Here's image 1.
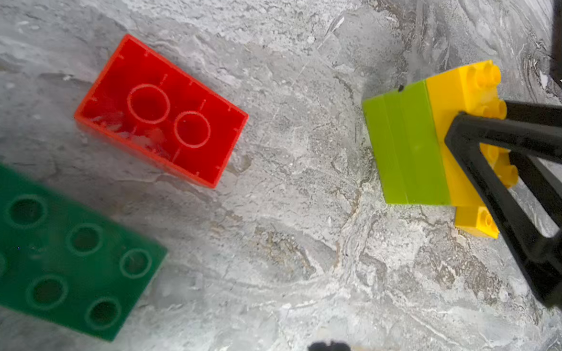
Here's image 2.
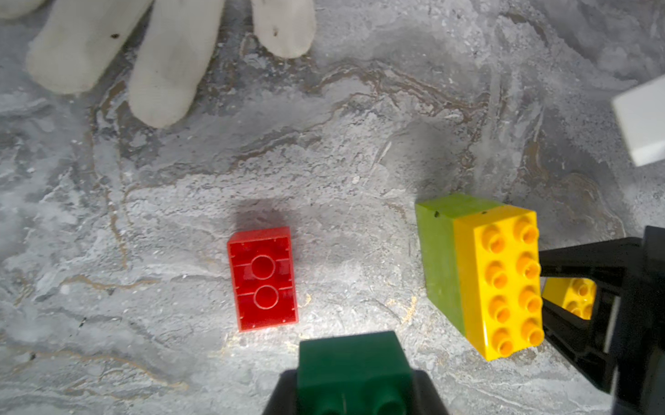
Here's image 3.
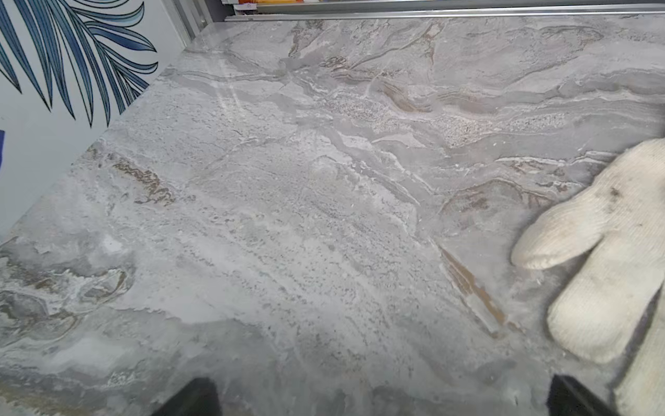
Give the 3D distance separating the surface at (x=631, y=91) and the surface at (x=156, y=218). 0.343 metres
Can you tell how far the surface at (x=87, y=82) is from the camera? 0.335 metres
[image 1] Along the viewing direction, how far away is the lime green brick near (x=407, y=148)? 0.171 metres
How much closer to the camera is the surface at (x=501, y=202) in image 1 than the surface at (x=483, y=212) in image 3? 0.052 metres
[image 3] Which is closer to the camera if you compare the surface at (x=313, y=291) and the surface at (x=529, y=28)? the surface at (x=313, y=291)
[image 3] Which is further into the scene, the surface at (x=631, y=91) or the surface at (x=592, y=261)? the surface at (x=631, y=91)
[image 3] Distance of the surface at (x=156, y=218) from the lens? 0.243 metres
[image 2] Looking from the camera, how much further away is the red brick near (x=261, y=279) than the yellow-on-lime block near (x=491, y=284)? 0.042 metres
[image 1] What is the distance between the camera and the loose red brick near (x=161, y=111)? 0.124 metres
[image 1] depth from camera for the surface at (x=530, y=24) 0.313 metres
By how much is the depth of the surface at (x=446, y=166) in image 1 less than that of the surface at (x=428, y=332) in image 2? 0.053 metres
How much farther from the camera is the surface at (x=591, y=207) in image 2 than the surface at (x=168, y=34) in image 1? 0.062 metres
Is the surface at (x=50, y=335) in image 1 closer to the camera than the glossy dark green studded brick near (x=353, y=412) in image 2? nope
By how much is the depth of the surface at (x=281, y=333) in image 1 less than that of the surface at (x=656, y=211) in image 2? 0.055 metres
